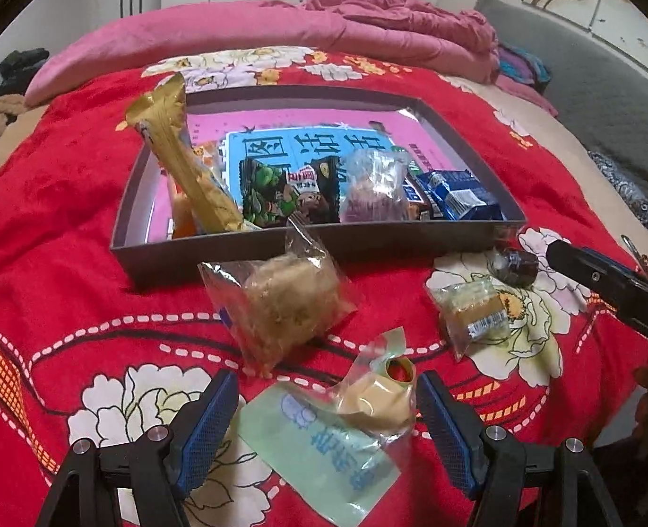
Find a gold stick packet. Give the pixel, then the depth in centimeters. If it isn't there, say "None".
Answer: [185, 162], 12.6 cm
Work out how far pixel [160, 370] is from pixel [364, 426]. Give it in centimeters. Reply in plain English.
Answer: Estimated: 10.3 cm.
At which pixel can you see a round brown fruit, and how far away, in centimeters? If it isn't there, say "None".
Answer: None
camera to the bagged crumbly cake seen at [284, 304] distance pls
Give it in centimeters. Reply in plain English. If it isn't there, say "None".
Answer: Close to 12.5 cm.
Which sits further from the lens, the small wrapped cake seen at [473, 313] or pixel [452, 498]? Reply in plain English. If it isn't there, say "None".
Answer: The small wrapped cake seen at [473, 313] is deeper.
